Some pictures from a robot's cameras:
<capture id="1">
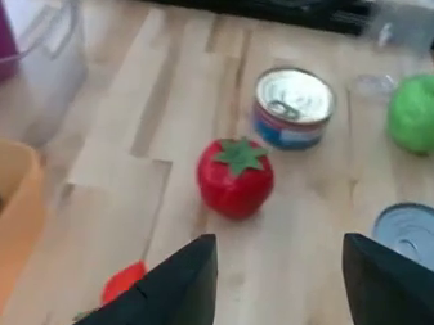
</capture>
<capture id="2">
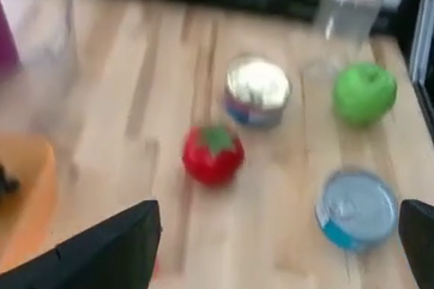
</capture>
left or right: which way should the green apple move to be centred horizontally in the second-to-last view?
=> Left.
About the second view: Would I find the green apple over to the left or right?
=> Right.
